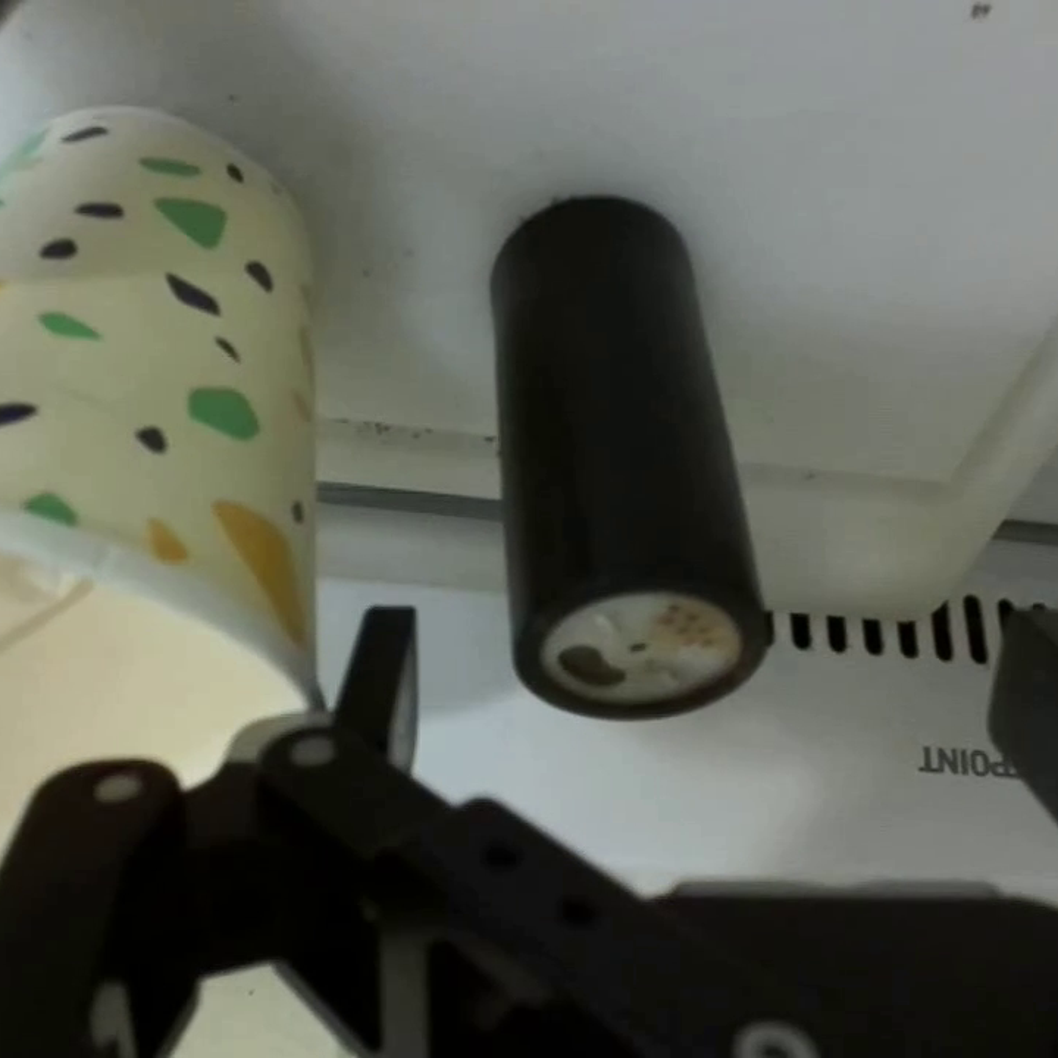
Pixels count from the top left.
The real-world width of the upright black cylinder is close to 0.037 m.
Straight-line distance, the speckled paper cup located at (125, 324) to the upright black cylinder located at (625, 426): 0.074 m.
